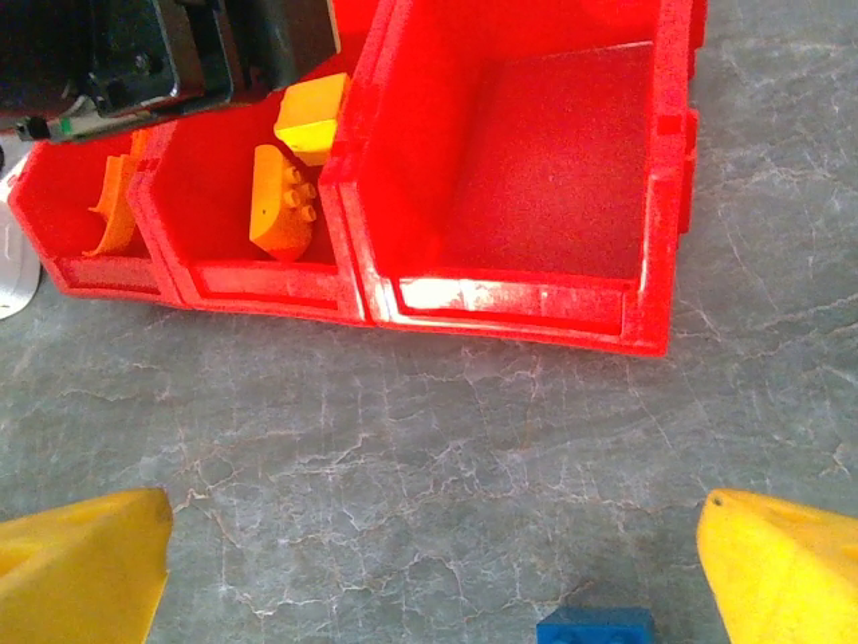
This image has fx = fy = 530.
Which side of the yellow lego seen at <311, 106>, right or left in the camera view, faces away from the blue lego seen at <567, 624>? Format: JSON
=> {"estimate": "left"}
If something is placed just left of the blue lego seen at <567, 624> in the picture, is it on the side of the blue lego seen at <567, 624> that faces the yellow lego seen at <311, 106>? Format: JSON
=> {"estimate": "yes"}
